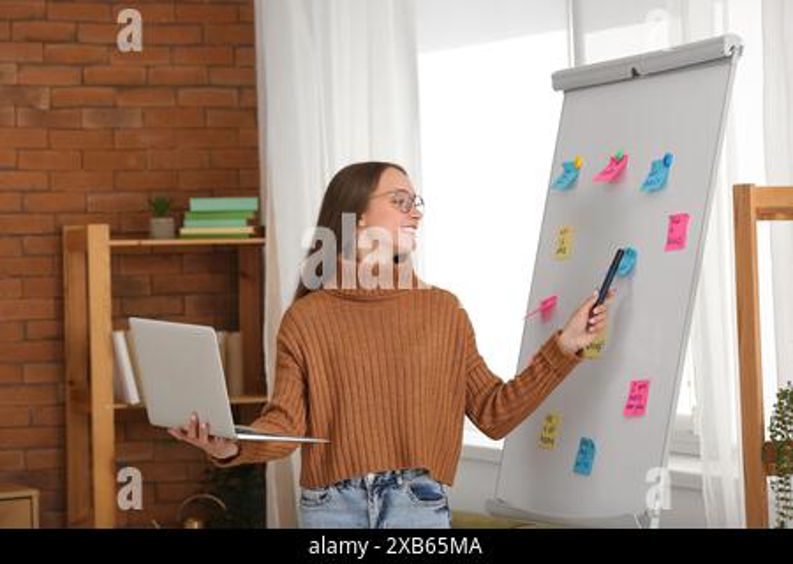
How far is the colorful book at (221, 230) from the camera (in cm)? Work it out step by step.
Opposite edges: (179, 231), (254, 230)
Real size ≈ 25.7 cm
Size in the image = sqrt((254 - 179)^2 + (231 - 230)^2) = 75 px
Focal length ≈ 1540 px
Depth = focal length * real size / size in the image = 1540 * 25.7 / 75 = 527.7 cm
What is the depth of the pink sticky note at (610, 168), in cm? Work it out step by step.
Opposite edges: (626, 154), (602, 182)
Real size ≈ 7.8 cm
Size in the image = sqrt((626 - 602)^2 + (182 - 154)^2) = 37 px
Depth = focal length * real size / size in the image = 1540 * 7.8 / 37 = 324.6 cm
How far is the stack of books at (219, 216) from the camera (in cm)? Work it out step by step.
Opposite edges: (183, 216), (256, 216)
Real size ≈ 25.2 cm
Size in the image = 256 - 183 = 73 px
Depth = focal length * real size / size in the image = 1540 * 25.2 / 73 = 531.6 cm
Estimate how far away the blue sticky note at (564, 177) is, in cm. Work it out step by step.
Opposite edges: (574, 160), (559, 191)
Real size ≈ 7.7 cm
Size in the image = sqrt((574 - 559)^2 + (191 - 160)^2) = 34 px
Depth = focal length * real size / size in the image = 1540 * 7.7 / 34 = 348.8 cm
